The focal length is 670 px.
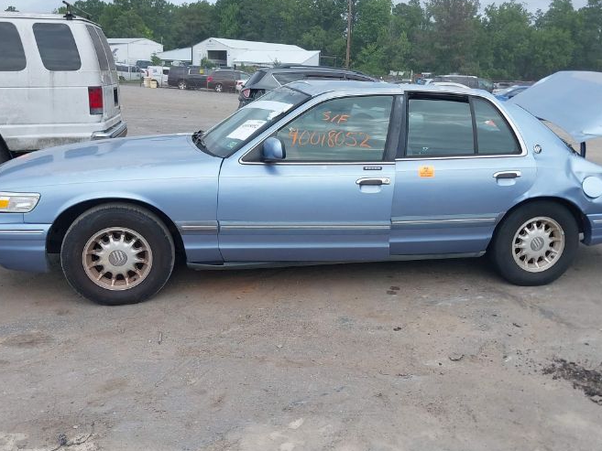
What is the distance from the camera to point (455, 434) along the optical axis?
3.28 meters

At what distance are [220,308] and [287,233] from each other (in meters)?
0.71

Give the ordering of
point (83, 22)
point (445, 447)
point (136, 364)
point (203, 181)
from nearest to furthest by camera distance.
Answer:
1. point (445, 447)
2. point (136, 364)
3. point (203, 181)
4. point (83, 22)

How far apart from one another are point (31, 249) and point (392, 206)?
8.20ft

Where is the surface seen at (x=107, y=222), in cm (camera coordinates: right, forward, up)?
(-130, 454, 2)

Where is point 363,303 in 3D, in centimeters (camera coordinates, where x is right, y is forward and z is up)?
(45, 490, -57)

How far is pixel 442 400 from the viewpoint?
141 inches

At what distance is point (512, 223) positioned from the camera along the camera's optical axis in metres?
5.09

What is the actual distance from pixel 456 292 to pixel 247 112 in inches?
86.4

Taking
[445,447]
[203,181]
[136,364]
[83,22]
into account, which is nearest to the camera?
[445,447]

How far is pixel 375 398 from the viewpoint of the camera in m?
3.59

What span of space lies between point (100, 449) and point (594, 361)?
2.86 m

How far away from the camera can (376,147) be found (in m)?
4.88

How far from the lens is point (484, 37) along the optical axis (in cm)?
7705

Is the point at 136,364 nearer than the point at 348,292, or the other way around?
the point at 136,364

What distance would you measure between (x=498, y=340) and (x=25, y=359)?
2901 millimetres

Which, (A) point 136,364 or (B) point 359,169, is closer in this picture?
(A) point 136,364

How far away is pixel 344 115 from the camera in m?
4.92

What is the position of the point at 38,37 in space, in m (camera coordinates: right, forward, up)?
(-3.13, 8.04, 2.24)

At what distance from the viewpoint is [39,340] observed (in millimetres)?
4213

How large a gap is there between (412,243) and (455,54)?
7150 cm

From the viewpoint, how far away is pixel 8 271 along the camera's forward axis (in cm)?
543

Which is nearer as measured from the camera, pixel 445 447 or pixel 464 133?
pixel 445 447
